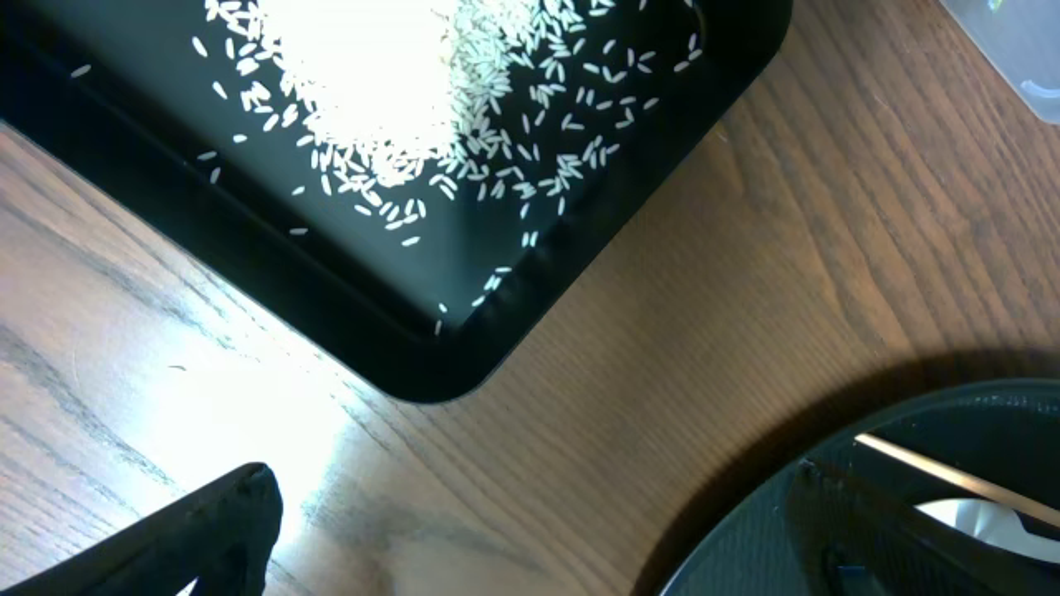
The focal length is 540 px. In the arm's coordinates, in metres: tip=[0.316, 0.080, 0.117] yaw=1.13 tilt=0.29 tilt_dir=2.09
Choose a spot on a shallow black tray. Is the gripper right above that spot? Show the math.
Shallow black tray: pixel (315, 275)
Spot straight below the gripper: (482, 326)
Gap right in the picture: about -0.060 m
Gap up in the picture: about 0.018 m
Picture right, in the arm's axes = (cos(yaw), sin(yaw)) = (cos(1.13), sin(1.13)) = (0.427, 0.904)
Picture up, in the arm's axes = (-sin(yaw), cos(yaw)) = (-0.904, 0.427)
Move = gap right * picture right + gap up * picture up = -0.060 * (0.427, 0.904) + 0.018 * (-0.904, 0.427) = (-0.042, -0.047) m
Goal = tip + move = (0.316, 0.080) + (-0.042, -0.047) = (0.274, 0.033) m
Length of the move = sqrt((-0.042)^2 + (-0.047)^2) = 0.063 m
Lined up (within 0.02 m)? 0.063 >= 0.02, so no
